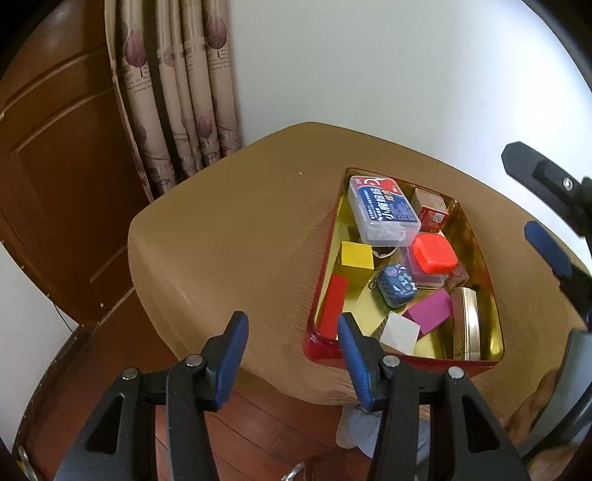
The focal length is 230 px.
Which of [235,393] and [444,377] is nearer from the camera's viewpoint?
[444,377]

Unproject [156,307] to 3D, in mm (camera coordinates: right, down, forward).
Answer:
(-254, 96, 357)

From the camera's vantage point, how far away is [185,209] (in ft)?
1.014

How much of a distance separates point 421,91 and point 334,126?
0.903ft

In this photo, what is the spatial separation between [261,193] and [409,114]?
1.473ft

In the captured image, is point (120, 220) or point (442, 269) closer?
point (442, 269)

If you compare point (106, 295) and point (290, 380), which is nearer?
point (290, 380)

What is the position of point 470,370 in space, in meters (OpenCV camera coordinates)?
(0.146, 0.094, 0.126)

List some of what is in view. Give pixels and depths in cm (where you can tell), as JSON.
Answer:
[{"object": "shallow gold-lined red tin tray", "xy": [477, 241]}, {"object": "blue-labelled clear plastic box", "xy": [385, 211]}, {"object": "rounded red plastic case", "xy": [434, 251], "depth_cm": 20.2}, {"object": "yellow cube", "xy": [356, 255], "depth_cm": 20.5}]

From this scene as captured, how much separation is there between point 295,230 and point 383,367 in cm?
22.2

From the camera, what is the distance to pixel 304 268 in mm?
239

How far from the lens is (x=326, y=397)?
175 millimetres

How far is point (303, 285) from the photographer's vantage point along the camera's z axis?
226mm

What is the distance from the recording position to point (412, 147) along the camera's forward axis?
0.499 m

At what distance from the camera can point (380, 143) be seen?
494 millimetres

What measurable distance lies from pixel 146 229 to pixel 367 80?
60.0 centimetres

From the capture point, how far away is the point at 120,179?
571 mm

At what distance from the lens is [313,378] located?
0.581 feet
